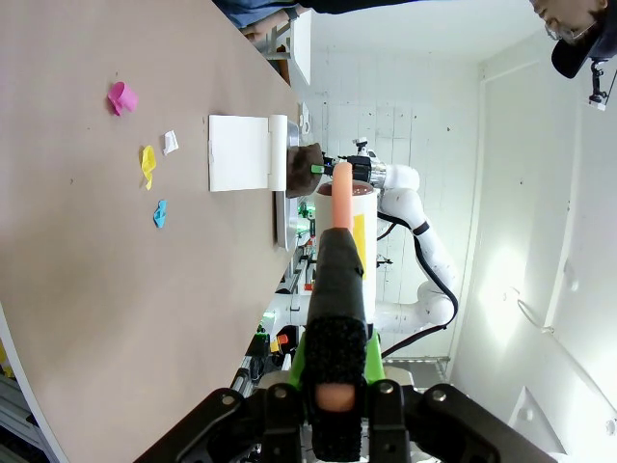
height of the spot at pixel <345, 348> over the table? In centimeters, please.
18.3 cm

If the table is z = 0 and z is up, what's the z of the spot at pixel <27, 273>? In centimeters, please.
0.0 cm

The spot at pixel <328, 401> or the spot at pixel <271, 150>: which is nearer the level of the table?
the spot at pixel <271, 150>

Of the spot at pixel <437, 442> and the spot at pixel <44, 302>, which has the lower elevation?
the spot at pixel <44, 302>

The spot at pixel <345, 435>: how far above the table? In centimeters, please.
18.5 cm

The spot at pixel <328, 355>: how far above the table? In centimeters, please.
17.8 cm

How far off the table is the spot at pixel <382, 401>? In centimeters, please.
19.5 cm

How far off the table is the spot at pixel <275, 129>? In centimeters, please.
8.4 cm

